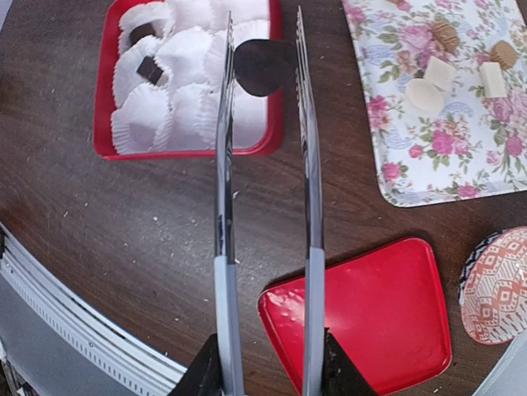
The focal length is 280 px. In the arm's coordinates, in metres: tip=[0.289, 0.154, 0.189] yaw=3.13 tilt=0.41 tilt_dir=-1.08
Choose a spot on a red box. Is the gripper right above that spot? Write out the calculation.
Red box: at (105, 124)
Where the gripper would land: (308, 241)
Gap right in the image ≈ -0.204 m
Gap up in the image ≈ 0.125 m
Image right, in the arm's axes = (cos(yaw), sin(yaw)) = (cos(3.13), sin(3.13)) = (-1.000, 0.012)
Image up, in the arm's axes = (-sin(yaw), cos(yaw)) = (-0.012, -1.000)
Move = gap right × image right + gap up × image up = -0.204 × (-1.000, 0.012) + 0.125 × (-0.012, -1.000) = (0.202, -0.127) m
Goal = tip + move = (0.289, 0.154) + (0.202, -0.127) = (0.491, 0.027) m
Length of the move = √(0.202² + (-0.127)²) = 0.239 m
Lined up (within 0.02 m)? 0.239 ≥ 0.02, so no
